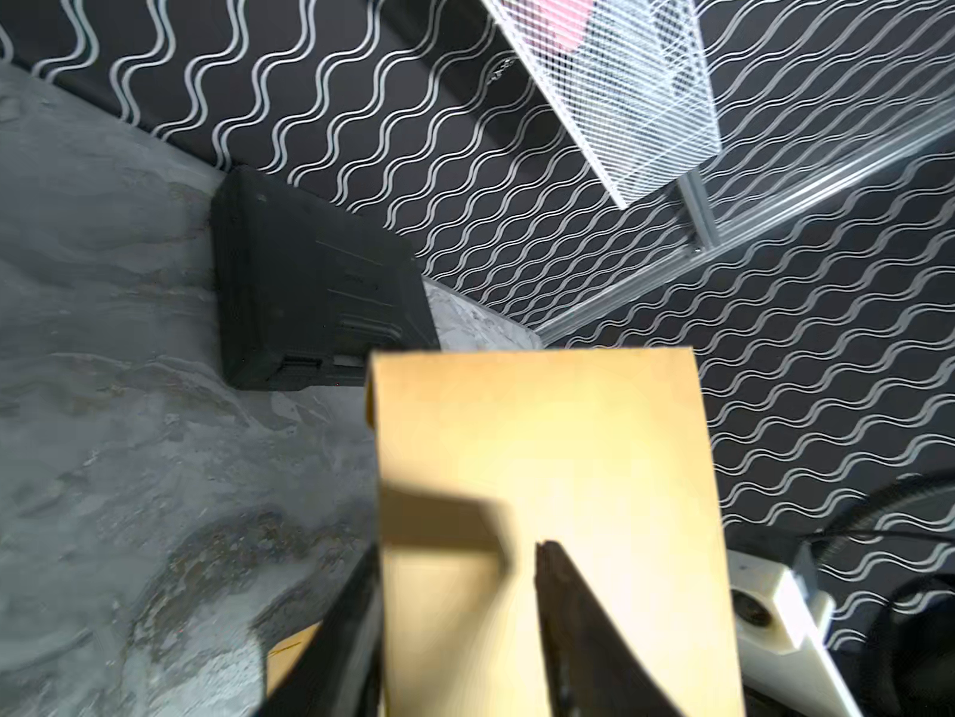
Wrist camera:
Along the gripper's pointing direction, the black case at 320,292 lies ahead of the fingertips by 28.1 cm.
The lateral offset of the black case at 320,292 from the gripper fingertips is 13.5 cm to the left.
